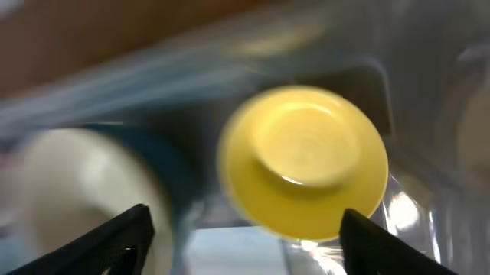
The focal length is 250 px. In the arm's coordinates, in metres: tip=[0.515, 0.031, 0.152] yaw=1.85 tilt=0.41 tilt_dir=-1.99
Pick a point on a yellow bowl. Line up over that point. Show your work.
Yellow bowl: at (303, 159)
Spot straight below the gripper: (294, 147)
Gap right in the image: about 0.010 m
Gap up in the image: about -0.010 m
Image right, in the arm's axes = (cos(yaw), sin(yaw)) = (cos(1.85), sin(1.85)) = (-0.276, 0.961)
Image up, in the arm's axes = (-sin(yaw), cos(yaw)) = (-0.961, -0.276)
Move = gap right * image right + gap up * image up = 0.010 * (-0.276, 0.961) + (-0.010) * (-0.961, -0.276) = (0.007, 0.012) m
New position = tip + move = (0.515, 0.031) + (0.007, 0.012) = (0.522, 0.043) m
Distance to move = sqrt(0.007^2 + 0.012^2) = 0.014 m
Already lined up (within 0.02 m)? 0.014 < 0.02, so yes
